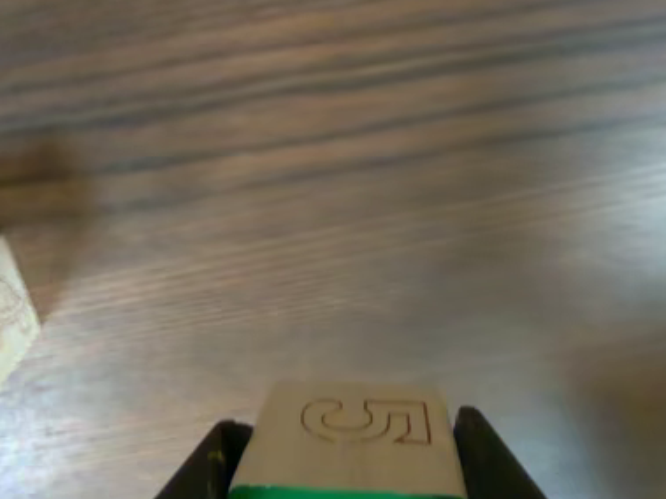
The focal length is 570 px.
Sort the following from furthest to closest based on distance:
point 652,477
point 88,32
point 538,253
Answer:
point 652,477, point 538,253, point 88,32

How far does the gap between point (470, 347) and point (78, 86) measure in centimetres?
12.2

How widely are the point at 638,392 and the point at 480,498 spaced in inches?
5.17

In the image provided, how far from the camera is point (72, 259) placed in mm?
146

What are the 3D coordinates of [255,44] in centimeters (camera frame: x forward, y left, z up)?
(12.6, 1.7, 4.5)

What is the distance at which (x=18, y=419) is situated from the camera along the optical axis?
16.8cm

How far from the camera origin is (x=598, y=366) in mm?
169

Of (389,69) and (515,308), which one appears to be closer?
(389,69)

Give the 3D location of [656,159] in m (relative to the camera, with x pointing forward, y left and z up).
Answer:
(0.141, -0.081, 0.023)

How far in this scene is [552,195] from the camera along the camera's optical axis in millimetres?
145

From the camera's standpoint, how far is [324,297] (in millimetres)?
154

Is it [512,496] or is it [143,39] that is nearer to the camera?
[512,496]

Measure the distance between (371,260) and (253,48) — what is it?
6.0cm

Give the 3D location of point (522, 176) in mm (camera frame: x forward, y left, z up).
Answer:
(142, -47, 18)

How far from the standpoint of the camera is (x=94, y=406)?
0.167m

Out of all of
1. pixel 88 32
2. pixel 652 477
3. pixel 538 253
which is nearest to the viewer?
pixel 88 32

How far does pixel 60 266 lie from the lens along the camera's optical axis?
14.7cm

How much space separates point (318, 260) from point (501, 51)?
0.067 m

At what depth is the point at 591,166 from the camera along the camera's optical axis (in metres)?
0.142

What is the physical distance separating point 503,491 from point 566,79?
0.100 meters

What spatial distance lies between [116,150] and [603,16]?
4.54 inches

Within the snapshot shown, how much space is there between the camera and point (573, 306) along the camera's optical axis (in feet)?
0.522
